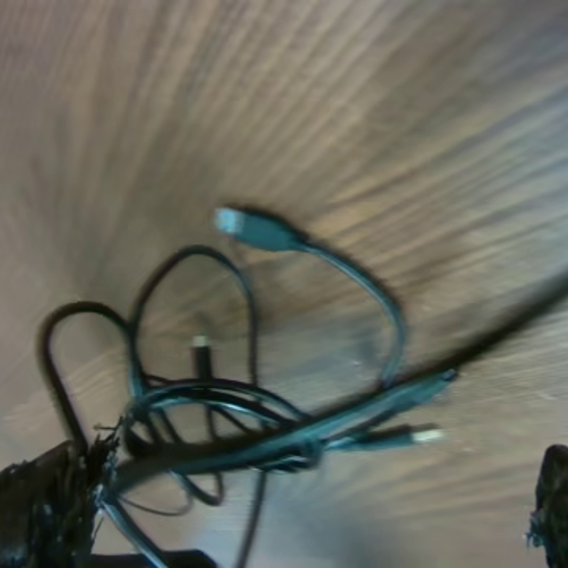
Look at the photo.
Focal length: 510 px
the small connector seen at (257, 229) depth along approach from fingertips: 16.8 centimeters
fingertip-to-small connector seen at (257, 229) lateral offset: 3.4 centimeters to the left
